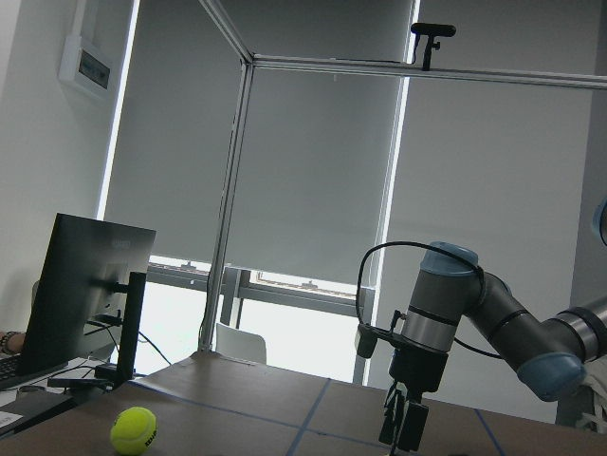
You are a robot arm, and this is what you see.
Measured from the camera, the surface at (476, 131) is eight feet away.
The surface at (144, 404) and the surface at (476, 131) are seven feet apart.
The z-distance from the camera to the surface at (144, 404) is three feet.
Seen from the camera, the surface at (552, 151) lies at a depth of eight feet.
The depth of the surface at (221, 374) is four feet.
